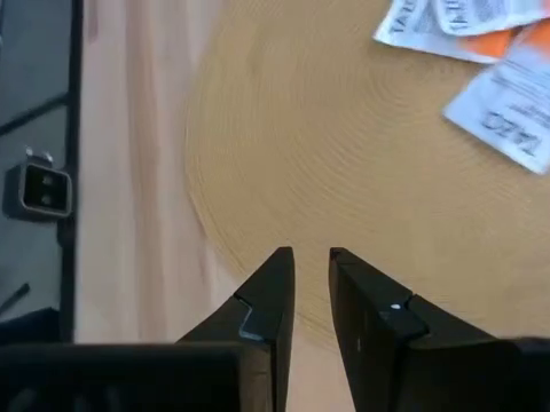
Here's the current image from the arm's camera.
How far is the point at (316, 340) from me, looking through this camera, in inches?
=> 9.3 inches.
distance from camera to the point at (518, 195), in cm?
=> 20.7 centimeters.
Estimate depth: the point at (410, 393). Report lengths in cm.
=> 5.9 centimeters.
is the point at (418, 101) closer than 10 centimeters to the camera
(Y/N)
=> N.
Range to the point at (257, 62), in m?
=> 0.307 meters.
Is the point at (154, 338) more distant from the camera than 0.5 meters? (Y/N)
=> N.
